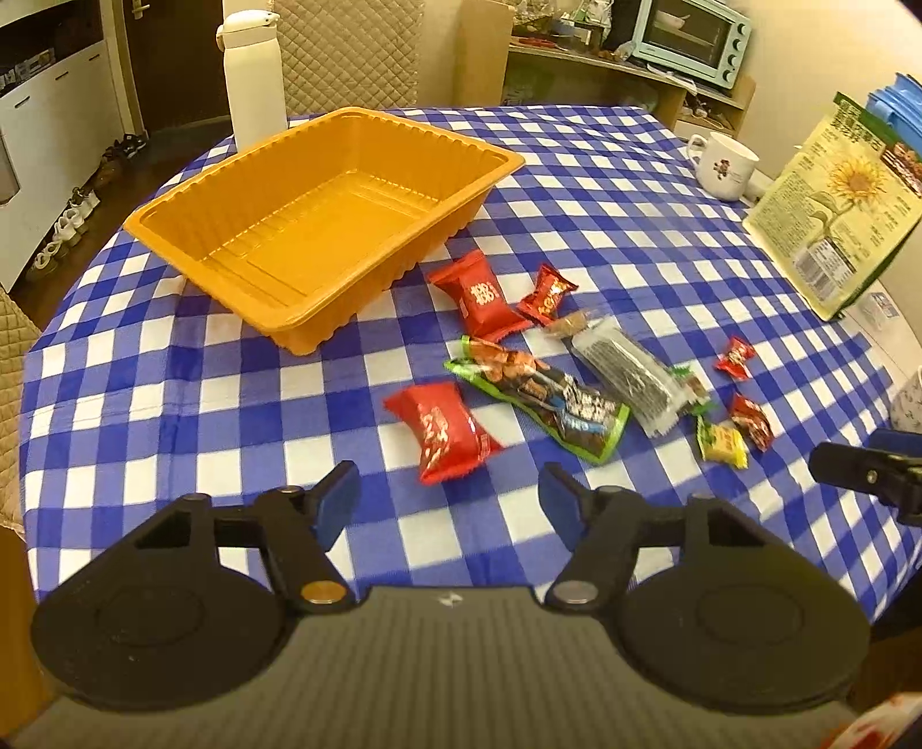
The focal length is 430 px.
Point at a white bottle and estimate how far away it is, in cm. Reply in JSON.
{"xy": [254, 75], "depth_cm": 36.0}
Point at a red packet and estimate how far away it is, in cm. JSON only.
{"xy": [444, 432], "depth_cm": 21.0}
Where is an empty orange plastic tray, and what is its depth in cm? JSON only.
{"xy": [173, 222], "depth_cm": 28.3}
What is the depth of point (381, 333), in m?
0.286
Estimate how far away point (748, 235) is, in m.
0.454
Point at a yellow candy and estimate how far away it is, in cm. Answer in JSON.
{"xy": [724, 444], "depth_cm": 24.1}
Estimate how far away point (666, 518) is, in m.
0.080
